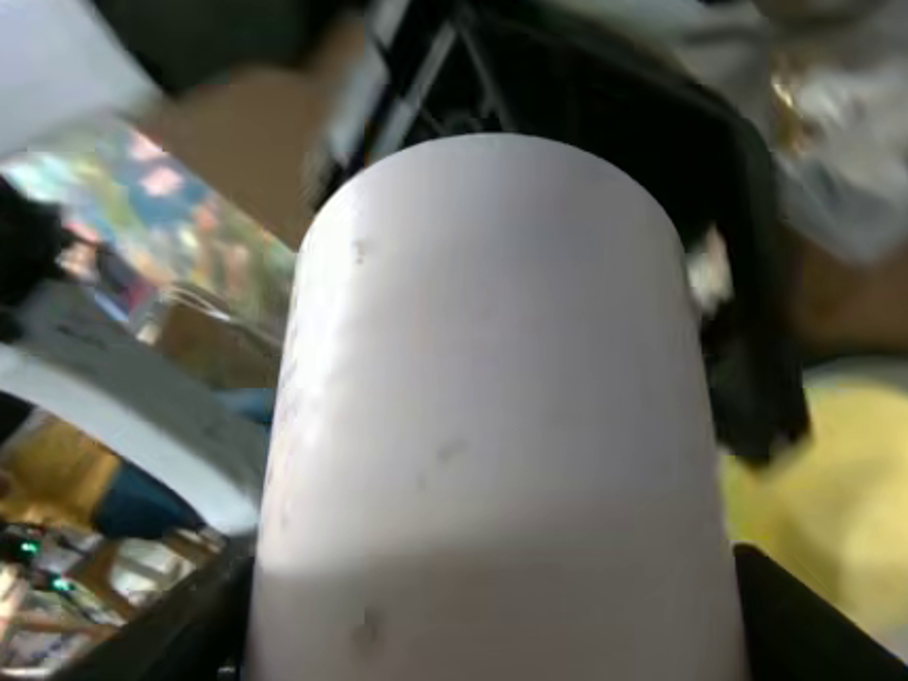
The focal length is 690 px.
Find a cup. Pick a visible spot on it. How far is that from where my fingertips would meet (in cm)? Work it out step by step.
Where the fingertips would meet: pixel (491, 578), depth ≈ 9.5 cm
Cup: pixel (500, 435), depth ≈ 7.5 cm
Forward = object depth - fingertip depth = 7.5 - 9.5 = -2.0 cm
Right of the fingertips ≈ 0.1 cm
Down from the fingertips ≈ -2.3 cm
Total distance = sqrt(forward^2 + right^2 + down^2) = sqrt((-2.0)^2 + 0.1^2 + (-2.3)^2) = 3.0 cm
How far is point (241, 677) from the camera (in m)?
0.080
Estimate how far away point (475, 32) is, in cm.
13.3
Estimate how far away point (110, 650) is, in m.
0.063
